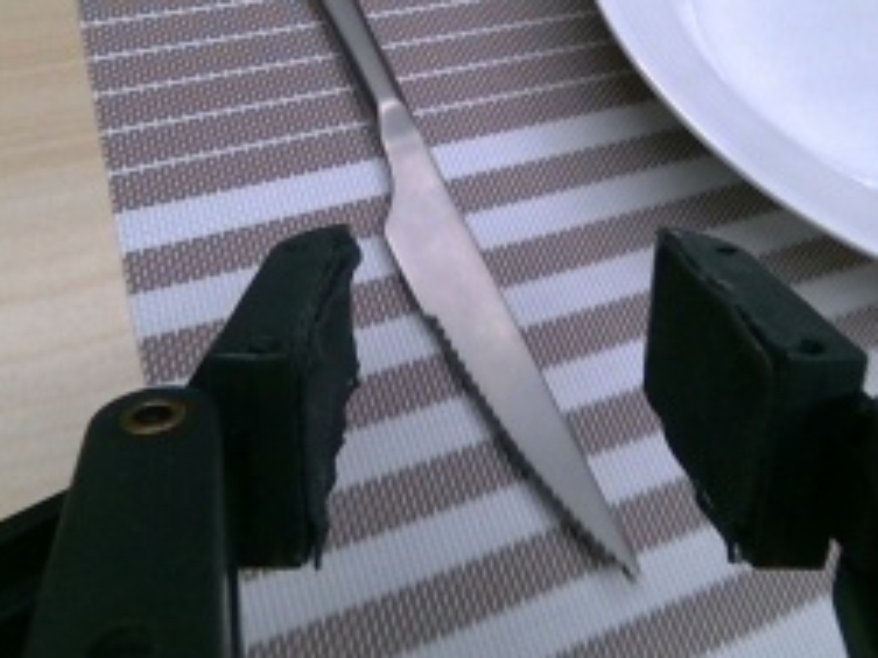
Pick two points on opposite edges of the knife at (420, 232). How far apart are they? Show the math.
Actual size ≈ 2.1 cm
Edge pixels: (389, 248), (461, 211)
Size in pixels = √((461 - 389)² + (248 - 211)²) = 81 px
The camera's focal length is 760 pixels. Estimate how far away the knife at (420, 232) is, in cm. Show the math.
Depth = focal length × actual size / size in pixels = 760 × 2.1 / 81 = 19.7 cm
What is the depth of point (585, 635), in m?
0.157
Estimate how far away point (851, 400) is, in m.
0.072
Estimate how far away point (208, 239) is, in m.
0.185
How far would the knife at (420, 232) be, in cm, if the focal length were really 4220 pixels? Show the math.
Depth = focal length × actual size / size in pixels = 4220 × 2.1 / 81 = 109.4 cm
